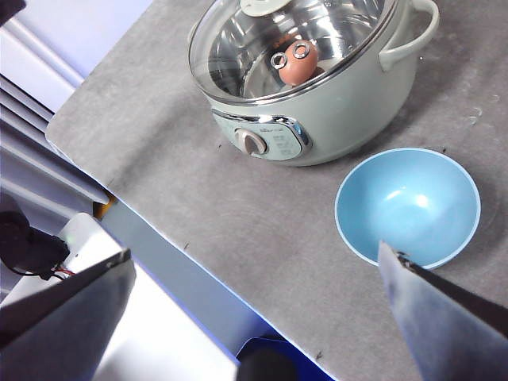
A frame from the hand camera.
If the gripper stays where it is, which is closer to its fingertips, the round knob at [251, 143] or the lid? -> The round knob
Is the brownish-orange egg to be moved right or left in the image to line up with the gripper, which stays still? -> Left
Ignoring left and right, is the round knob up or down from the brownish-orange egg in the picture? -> Down
